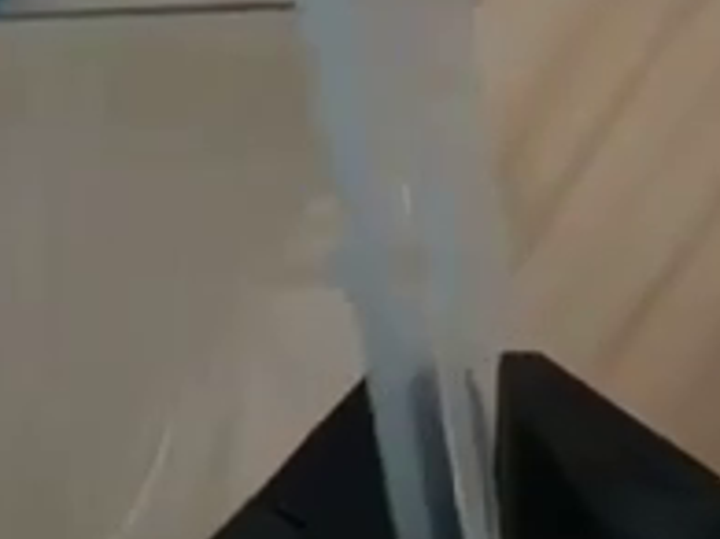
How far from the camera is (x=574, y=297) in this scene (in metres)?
0.345

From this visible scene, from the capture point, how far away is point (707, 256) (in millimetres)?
342

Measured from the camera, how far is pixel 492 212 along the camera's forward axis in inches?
13.87

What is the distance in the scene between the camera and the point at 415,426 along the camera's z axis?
89mm

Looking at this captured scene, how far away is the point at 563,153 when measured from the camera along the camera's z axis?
35.3 cm

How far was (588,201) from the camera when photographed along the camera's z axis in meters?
0.349

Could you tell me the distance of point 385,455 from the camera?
0.273ft

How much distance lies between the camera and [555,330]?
13.56 inches

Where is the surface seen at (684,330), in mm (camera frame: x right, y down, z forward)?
(92, 17, 340)

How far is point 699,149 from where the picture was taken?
34.7cm
